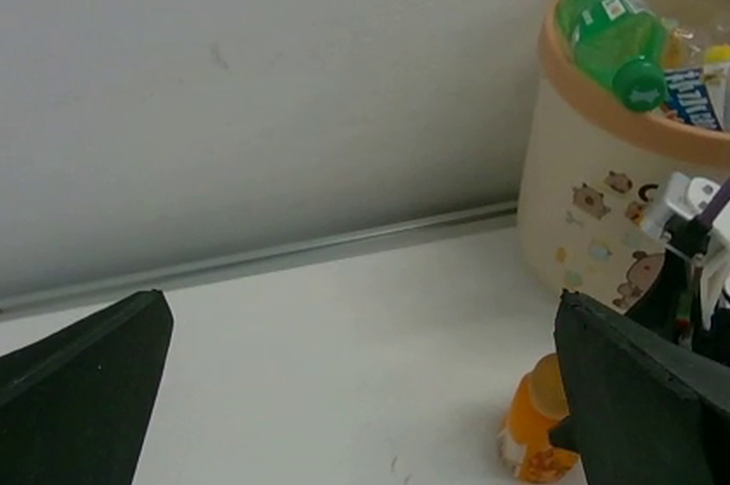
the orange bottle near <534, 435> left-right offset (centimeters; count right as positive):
11.4
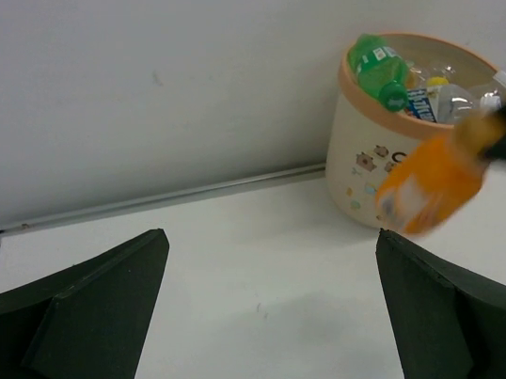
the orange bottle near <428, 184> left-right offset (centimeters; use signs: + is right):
12.3
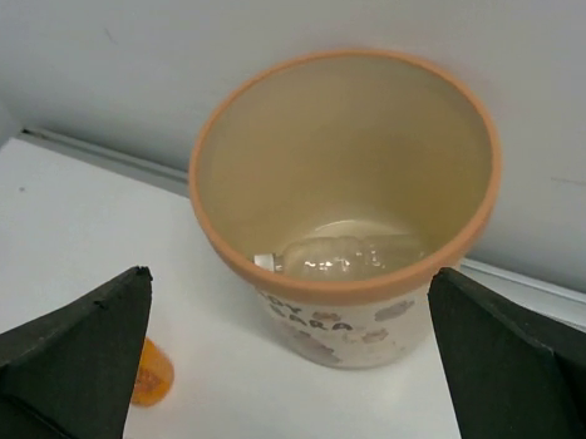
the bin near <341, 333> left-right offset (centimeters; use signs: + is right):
4.0
